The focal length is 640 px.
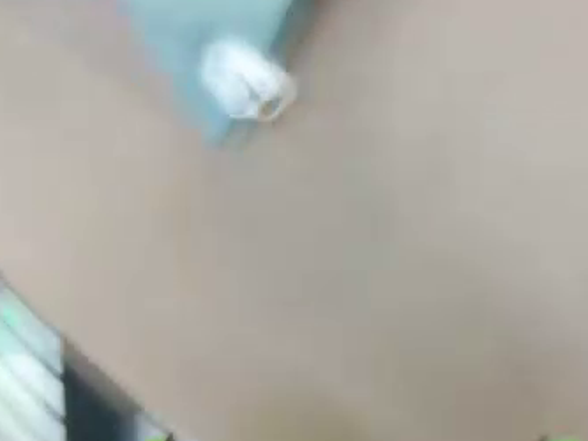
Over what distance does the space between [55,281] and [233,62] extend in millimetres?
141

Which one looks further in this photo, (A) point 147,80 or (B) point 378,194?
(A) point 147,80

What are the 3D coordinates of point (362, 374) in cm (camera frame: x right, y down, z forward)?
(2.7, 6.1, 24.7)

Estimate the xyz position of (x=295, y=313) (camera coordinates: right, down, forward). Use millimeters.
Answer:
(1, 37, 256)

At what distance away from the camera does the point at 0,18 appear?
0.317 m

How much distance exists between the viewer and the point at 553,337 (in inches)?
8.75

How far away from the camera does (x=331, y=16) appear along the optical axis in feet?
0.826

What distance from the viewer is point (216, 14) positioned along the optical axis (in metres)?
0.242

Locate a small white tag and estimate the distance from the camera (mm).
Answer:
(244, 80), 238 mm

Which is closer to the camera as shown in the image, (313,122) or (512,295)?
(512,295)

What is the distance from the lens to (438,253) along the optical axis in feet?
0.778

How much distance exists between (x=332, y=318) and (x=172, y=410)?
0.087 m

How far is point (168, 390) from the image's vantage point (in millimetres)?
275

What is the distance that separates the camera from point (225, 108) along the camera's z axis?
10.02 inches

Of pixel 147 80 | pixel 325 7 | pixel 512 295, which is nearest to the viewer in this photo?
pixel 512 295

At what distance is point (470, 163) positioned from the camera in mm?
233

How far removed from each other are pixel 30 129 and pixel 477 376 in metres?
0.241

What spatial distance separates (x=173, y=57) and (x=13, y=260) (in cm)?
13.6
